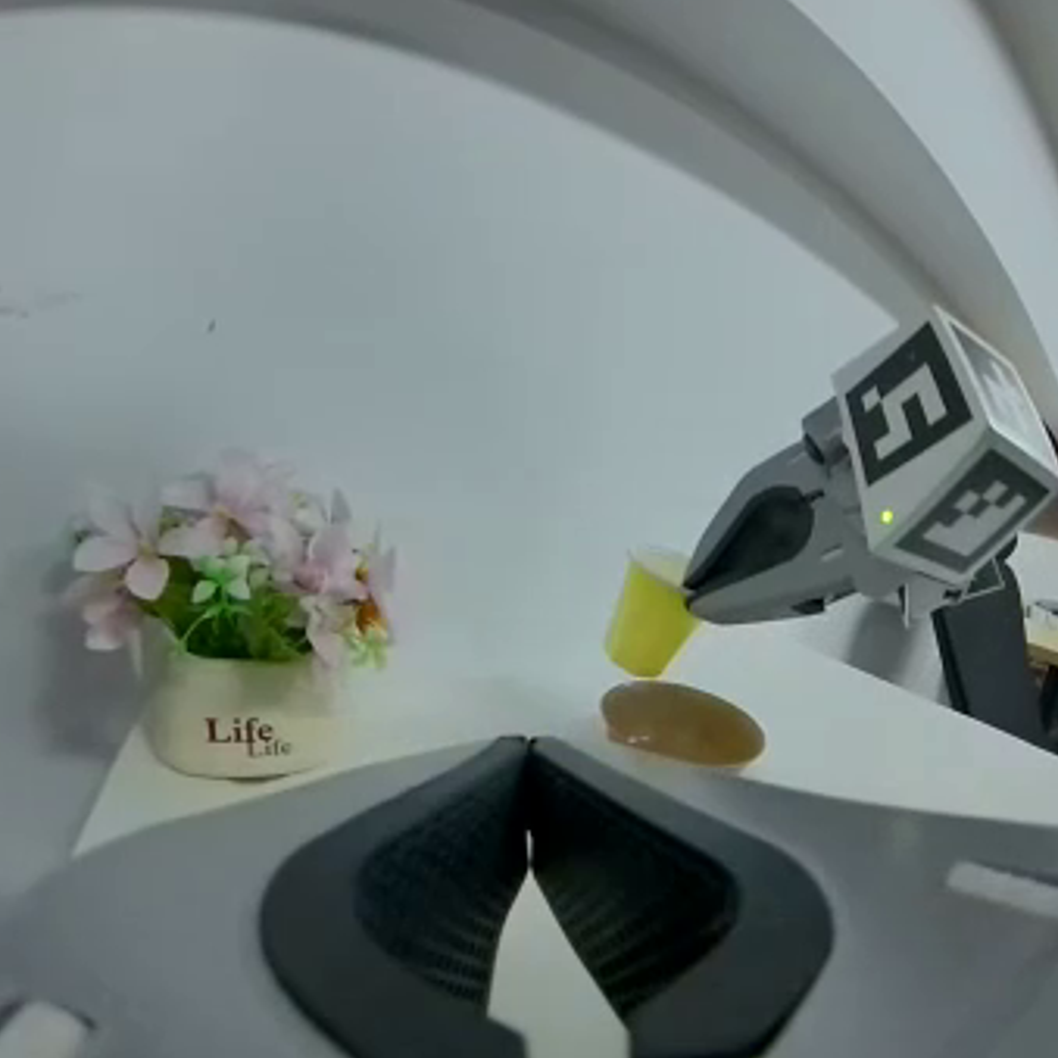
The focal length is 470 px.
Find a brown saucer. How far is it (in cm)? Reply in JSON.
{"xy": [681, 725], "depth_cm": 31.5}
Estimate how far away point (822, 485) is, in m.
0.210
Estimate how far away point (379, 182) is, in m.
0.331
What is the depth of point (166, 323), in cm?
28.7
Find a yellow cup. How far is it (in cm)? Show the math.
Location: (650, 616)
Edge pixels: (617, 605), (698, 629)
Size in the image = sqrt((698 - 617)^2 + (629 - 605)^2) = 84 px
Physical size ≈ 5.4 cm
Distance = focal length * physical size / size in the image = 470 * 5.4 / 84 = 30.2 cm
